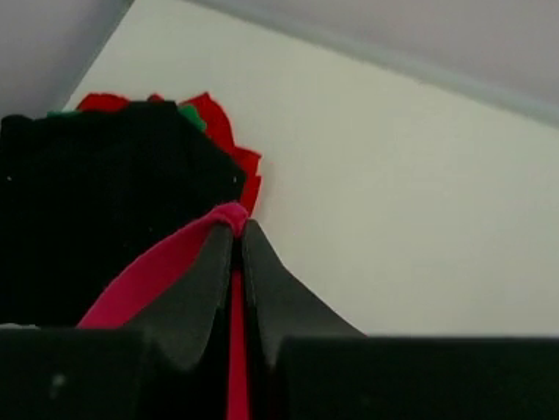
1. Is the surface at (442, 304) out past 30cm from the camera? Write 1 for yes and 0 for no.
1
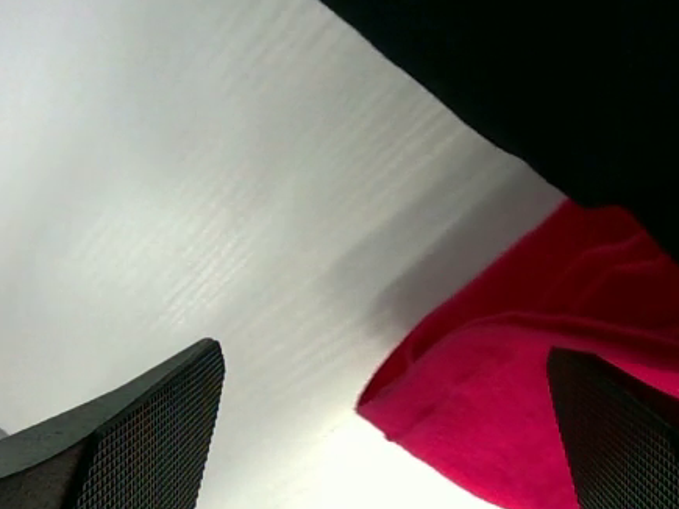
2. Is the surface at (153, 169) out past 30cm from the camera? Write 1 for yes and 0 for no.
0
